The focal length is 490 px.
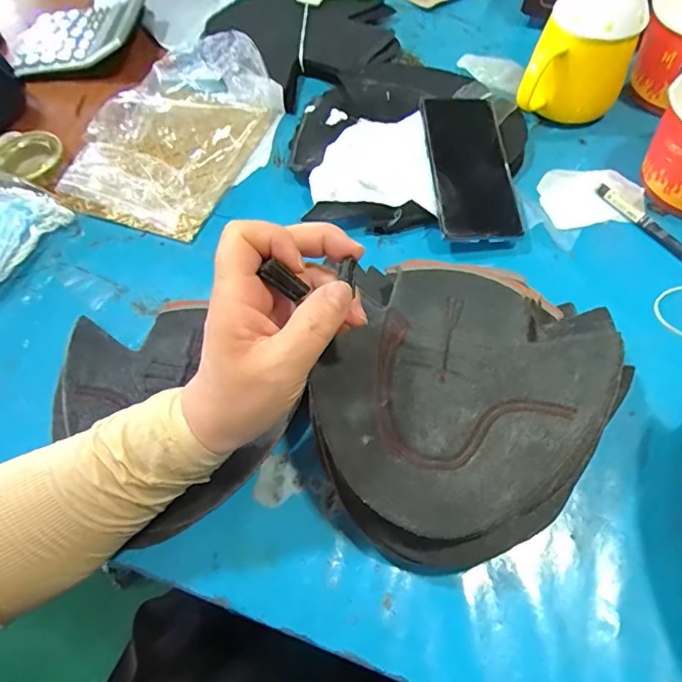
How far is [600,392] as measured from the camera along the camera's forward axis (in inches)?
11.25

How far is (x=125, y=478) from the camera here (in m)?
0.261

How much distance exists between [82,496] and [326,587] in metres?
0.153

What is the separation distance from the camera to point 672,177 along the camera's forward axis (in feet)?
1.348

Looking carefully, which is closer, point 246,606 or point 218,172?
point 246,606

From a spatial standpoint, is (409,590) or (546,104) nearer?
(409,590)

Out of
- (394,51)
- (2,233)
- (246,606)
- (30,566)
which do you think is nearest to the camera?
(30,566)

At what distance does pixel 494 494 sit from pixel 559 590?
0.088 meters

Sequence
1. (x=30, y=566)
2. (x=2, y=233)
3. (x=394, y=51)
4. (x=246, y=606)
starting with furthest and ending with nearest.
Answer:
(x=394, y=51), (x=2, y=233), (x=246, y=606), (x=30, y=566)

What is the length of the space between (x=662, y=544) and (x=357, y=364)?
8.68 inches

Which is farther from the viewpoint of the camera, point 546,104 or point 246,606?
point 546,104

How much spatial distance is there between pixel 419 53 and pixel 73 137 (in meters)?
0.420

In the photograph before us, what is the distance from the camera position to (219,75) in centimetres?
54.1

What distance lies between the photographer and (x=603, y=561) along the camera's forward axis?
0.981 feet

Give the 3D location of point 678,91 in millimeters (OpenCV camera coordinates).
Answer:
(278, -205, 400)

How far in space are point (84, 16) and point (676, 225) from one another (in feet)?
2.560

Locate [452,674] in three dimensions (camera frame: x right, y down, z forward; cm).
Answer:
(6.4, 19.1, 27.8)

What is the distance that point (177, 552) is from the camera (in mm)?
318

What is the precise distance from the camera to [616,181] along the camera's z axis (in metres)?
0.458

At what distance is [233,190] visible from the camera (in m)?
0.487

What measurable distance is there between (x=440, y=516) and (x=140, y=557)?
0.199 metres

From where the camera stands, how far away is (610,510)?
314 millimetres

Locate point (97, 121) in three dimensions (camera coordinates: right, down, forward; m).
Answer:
(-0.263, -0.237, 0.524)
